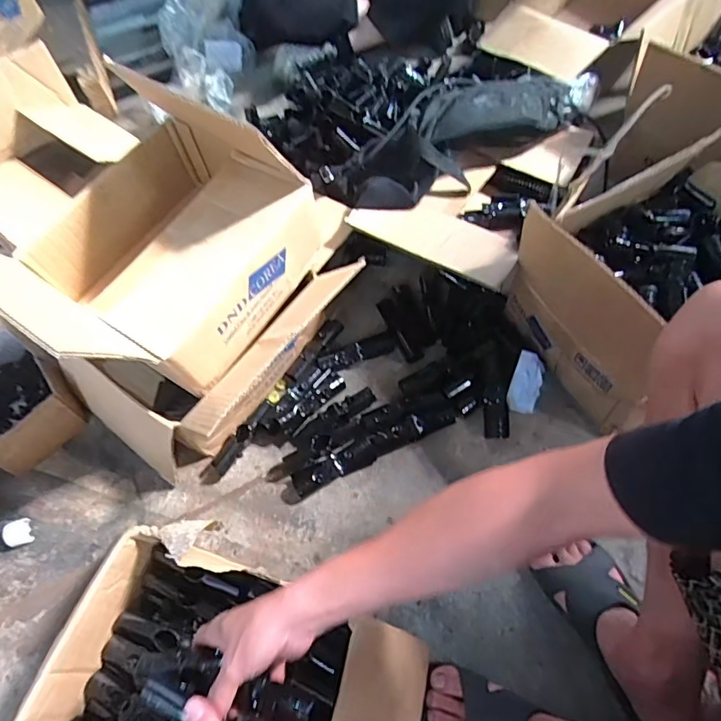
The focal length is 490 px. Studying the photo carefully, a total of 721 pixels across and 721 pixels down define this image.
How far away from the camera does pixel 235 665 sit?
1.393 ft

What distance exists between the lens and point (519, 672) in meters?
0.61

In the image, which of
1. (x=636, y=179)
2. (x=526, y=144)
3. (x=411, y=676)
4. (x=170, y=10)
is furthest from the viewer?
(x=170, y=10)

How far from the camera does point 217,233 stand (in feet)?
2.13

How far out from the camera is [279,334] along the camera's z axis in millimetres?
646

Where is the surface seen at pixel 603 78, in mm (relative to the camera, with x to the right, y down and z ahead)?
(550, -637, 1115)

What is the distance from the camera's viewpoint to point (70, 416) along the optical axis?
0.76 meters

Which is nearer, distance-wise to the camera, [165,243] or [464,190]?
[165,243]

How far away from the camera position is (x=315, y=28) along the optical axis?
1.20 m

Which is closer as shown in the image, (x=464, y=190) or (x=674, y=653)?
(x=674, y=653)

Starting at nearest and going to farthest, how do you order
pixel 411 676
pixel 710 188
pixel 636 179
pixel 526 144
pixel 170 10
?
pixel 411 676 < pixel 636 179 < pixel 710 188 < pixel 526 144 < pixel 170 10

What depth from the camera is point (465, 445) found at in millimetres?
747

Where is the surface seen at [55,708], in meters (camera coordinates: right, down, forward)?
(-0.335, 0.382, 0.541)

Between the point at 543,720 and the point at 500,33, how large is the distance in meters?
1.37

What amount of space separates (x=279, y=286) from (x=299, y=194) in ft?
0.43

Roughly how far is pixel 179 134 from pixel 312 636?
71.3 cm

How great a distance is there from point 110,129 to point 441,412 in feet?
2.88

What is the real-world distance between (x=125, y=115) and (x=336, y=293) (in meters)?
0.93

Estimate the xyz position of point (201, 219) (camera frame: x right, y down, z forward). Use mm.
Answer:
(-215, -191, 667)

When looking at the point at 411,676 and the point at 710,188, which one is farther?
the point at 710,188

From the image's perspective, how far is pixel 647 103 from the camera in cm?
75.0

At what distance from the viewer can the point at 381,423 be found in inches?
30.04

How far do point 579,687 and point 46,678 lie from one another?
0.61 m
